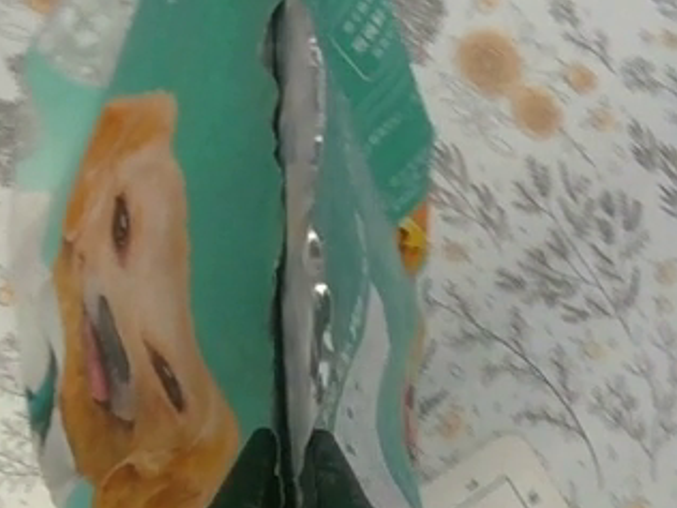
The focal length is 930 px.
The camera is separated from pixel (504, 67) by 563 mm.
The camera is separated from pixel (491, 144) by 548 mm.
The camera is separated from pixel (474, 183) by 540 mm.
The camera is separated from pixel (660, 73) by 586 mm.
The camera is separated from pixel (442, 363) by 509 mm.
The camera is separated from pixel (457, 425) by 501 mm.
